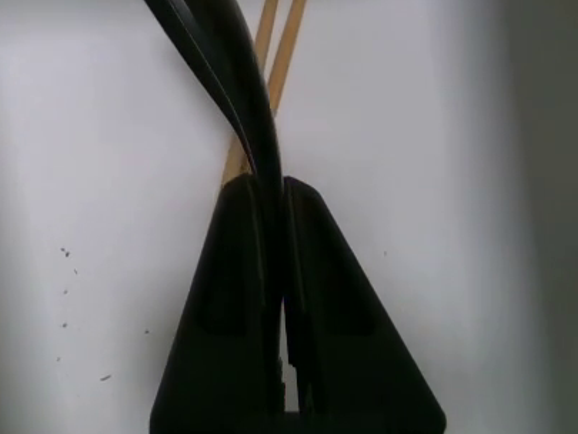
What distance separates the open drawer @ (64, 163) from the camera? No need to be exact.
18 cm
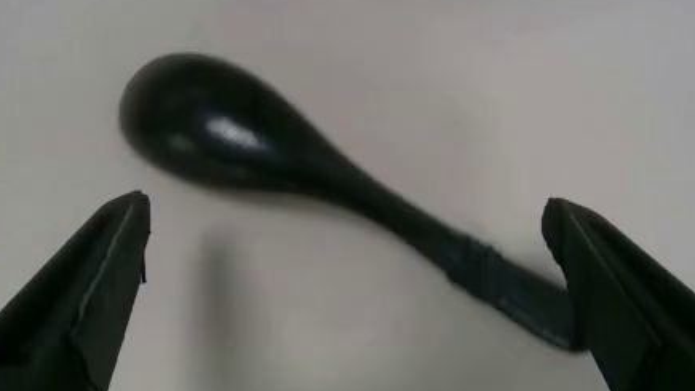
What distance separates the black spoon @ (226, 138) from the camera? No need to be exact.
17 cm
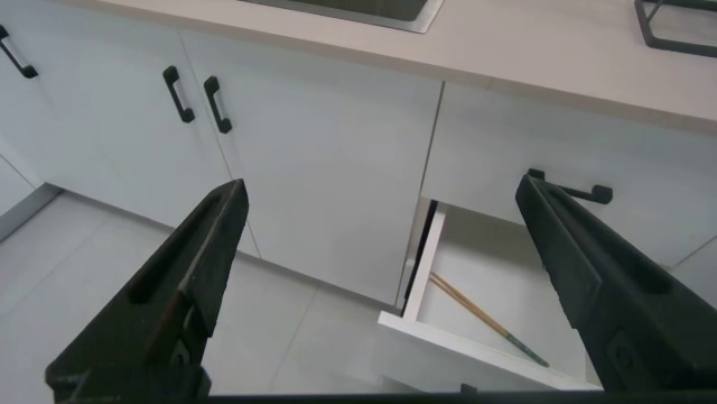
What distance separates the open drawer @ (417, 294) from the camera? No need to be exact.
54 cm
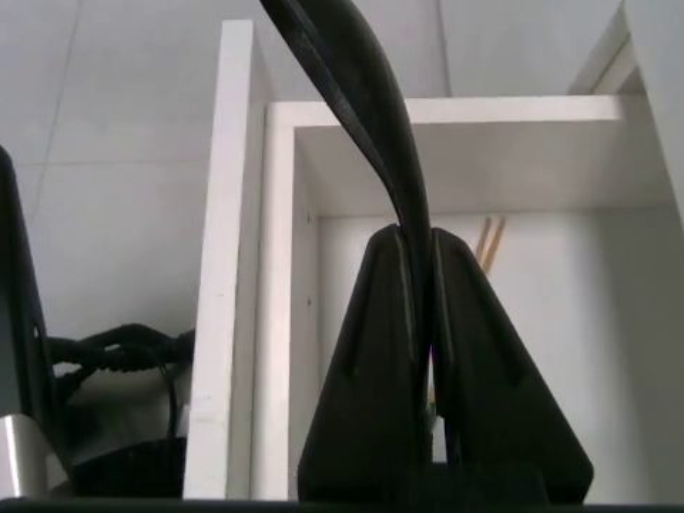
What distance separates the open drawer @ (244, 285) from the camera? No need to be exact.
24 cm
